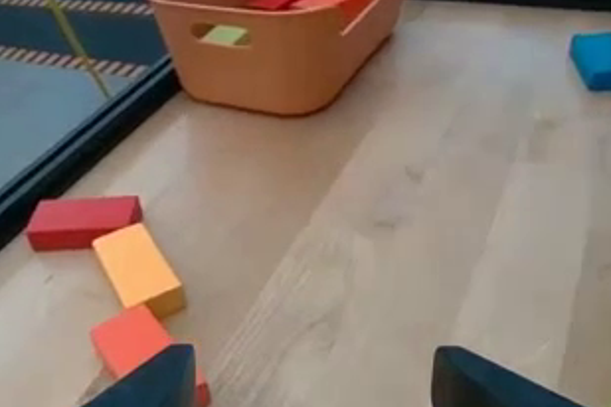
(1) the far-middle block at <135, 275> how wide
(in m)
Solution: About 0.029 meters.
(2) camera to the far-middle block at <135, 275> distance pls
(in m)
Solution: About 0.320 meters.
